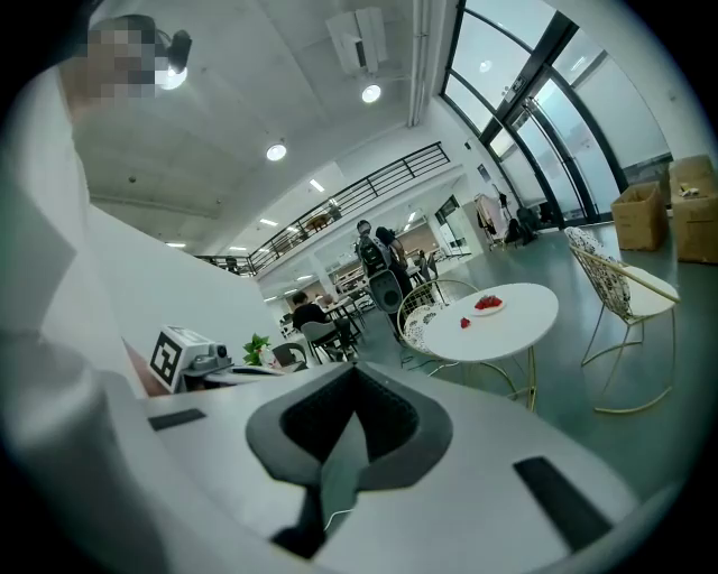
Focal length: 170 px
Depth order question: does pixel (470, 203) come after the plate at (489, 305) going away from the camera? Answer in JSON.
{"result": true}
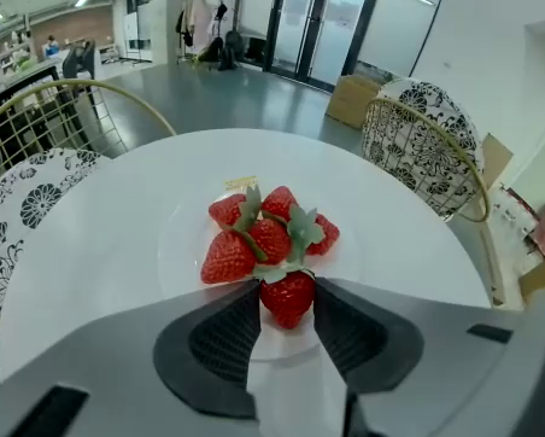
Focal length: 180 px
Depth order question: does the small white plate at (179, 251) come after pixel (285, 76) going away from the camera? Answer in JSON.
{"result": false}
